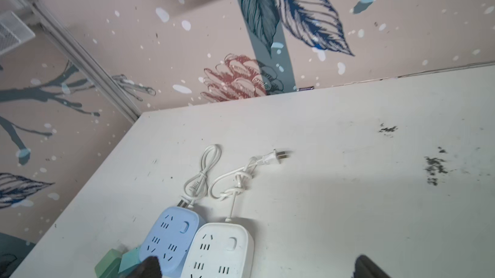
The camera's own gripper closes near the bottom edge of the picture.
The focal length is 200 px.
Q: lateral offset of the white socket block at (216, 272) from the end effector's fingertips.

Something like 54 millimeters left.

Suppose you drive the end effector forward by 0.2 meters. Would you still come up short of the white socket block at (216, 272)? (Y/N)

N.

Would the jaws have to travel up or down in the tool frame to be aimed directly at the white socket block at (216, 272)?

Shift down.

